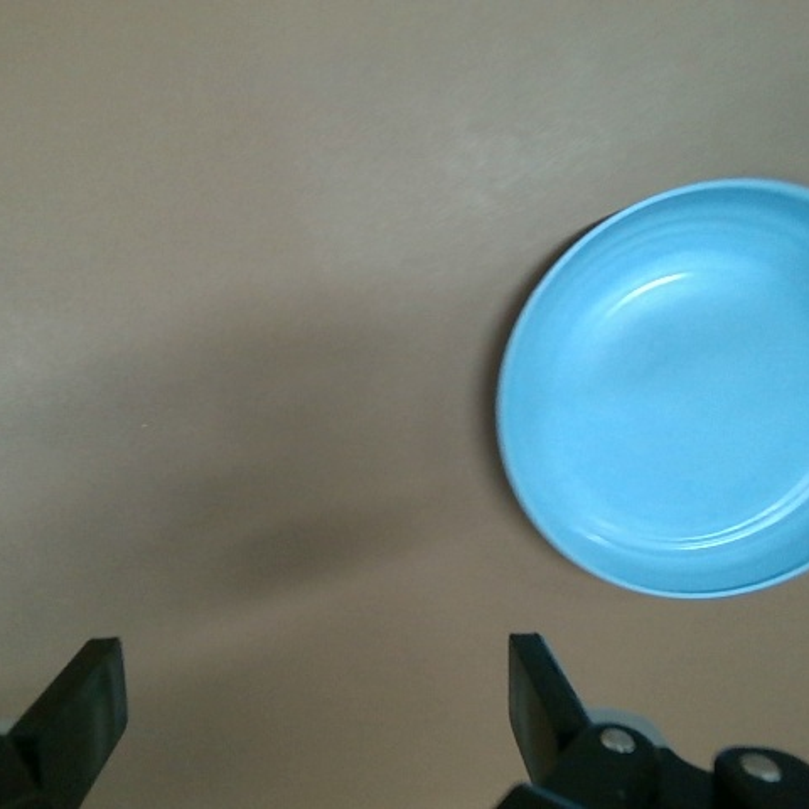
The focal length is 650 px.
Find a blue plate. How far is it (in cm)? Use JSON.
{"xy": [696, 408], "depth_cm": 32.2}
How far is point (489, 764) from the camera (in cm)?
37.5
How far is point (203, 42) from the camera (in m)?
0.298
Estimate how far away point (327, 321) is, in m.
0.323
